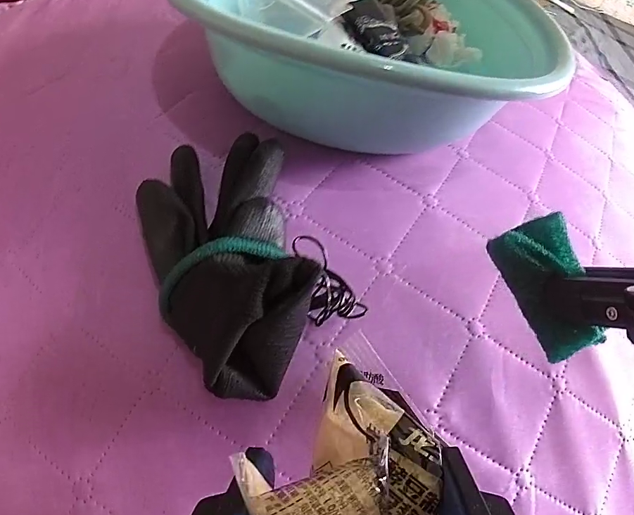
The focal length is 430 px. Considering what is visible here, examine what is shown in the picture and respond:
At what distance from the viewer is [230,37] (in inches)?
6.93

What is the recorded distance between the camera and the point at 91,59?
293 millimetres

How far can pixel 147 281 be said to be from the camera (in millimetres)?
205

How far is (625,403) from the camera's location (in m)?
0.20

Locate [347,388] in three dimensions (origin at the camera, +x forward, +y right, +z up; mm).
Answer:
(116, 8, -36)

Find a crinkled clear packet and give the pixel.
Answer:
[357, 509]

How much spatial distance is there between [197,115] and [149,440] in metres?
0.20

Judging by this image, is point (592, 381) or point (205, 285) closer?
point (205, 285)

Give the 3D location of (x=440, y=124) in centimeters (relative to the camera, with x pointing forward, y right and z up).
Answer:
(23.3, 6.8, 7.8)

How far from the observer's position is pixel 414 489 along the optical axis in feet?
0.30

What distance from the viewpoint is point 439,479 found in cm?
9.5

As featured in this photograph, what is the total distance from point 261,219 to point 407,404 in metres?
0.11

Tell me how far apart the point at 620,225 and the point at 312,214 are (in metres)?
0.24

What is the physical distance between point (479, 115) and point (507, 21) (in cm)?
13.4

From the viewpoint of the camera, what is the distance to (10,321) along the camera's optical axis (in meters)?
0.18

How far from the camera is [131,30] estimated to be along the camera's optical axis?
1.050 ft

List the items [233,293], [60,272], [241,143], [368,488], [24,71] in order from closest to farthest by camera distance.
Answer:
1. [368,488]
2. [233,293]
3. [60,272]
4. [241,143]
5. [24,71]

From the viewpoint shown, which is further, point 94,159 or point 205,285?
point 94,159
